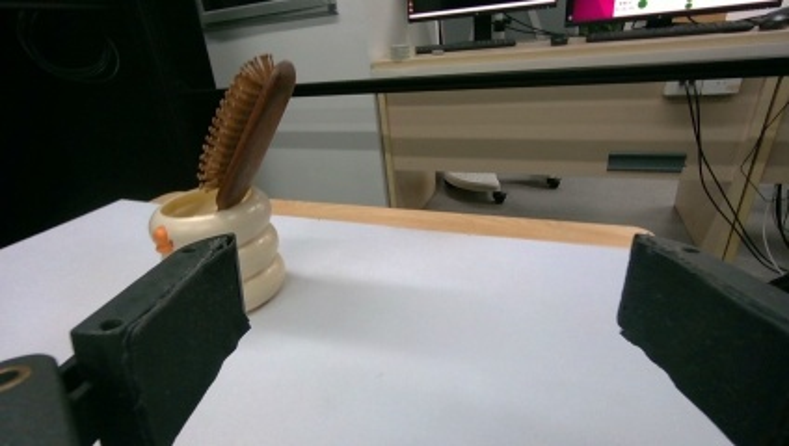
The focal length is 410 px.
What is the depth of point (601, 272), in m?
0.37
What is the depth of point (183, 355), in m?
0.07
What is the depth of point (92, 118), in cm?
139.0
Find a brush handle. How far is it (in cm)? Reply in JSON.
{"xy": [278, 90], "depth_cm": 29.7}
